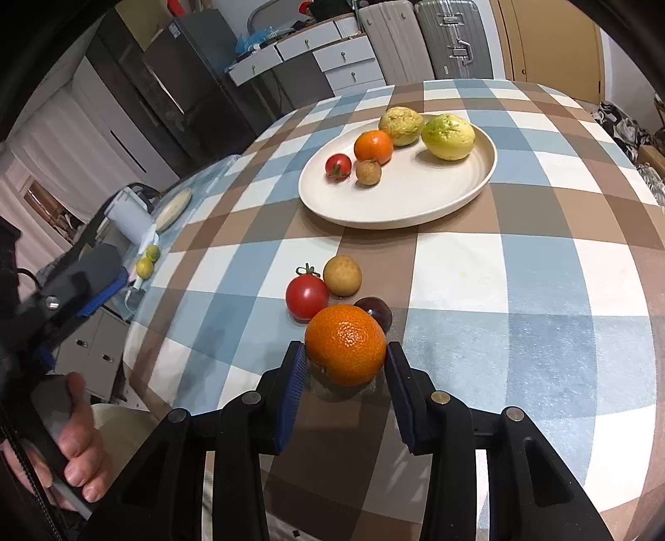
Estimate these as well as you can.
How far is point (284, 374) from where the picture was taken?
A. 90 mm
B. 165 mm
A
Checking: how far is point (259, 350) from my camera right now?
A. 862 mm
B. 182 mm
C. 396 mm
B
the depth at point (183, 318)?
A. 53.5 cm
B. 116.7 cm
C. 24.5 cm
C
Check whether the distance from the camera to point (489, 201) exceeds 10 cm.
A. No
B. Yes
B
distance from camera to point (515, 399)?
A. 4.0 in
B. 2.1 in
A
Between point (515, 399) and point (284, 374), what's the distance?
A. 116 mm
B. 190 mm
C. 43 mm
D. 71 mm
A
